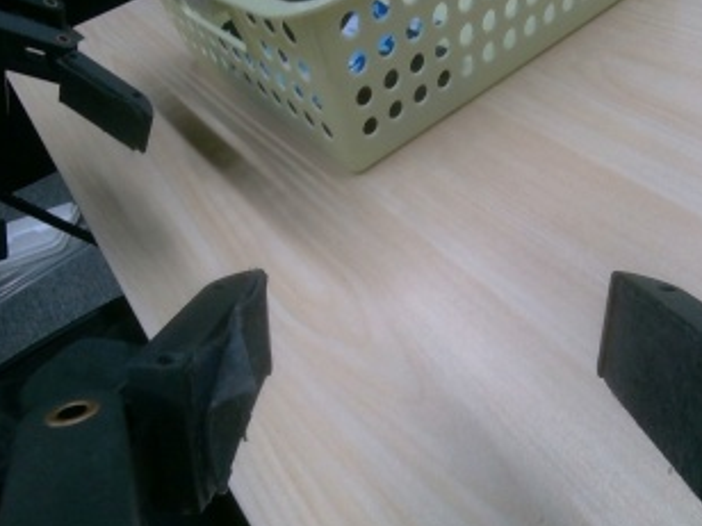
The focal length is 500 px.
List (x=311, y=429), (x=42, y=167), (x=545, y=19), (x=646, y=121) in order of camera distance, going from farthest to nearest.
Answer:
(x=42, y=167) → (x=545, y=19) → (x=646, y=121) → (x=311, y=429)

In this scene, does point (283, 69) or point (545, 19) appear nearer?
point (283, 69)

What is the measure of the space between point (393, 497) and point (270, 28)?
0.177 meters

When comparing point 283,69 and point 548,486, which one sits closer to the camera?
point 548,486

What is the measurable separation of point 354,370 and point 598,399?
3.11 inches

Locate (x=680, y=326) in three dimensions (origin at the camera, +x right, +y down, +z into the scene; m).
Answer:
(0.051, 0.010, 0.073)

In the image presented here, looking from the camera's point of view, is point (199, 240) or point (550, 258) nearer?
point (550, 258)

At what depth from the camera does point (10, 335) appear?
1103 millimetres

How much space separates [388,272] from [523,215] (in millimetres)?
60

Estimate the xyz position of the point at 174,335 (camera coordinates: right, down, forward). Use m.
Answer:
(-0.026, 0.011, 0.076)

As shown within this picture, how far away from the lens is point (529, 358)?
0.159 m

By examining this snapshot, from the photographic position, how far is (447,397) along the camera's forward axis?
158 millimetres

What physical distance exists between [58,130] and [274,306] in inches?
8.95

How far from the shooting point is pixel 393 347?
0.571 feet

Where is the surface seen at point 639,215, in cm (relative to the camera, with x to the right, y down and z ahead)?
(11.2, -1.9, 18.4)

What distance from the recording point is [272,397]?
173 mm

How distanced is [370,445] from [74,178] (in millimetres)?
235

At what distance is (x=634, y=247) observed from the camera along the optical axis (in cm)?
17.5

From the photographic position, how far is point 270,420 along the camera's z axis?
0.168 m

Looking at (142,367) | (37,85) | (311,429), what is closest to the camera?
(142,367)

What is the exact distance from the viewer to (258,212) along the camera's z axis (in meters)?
0.235

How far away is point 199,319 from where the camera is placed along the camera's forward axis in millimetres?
81

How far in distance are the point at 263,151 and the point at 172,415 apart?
21.3cm
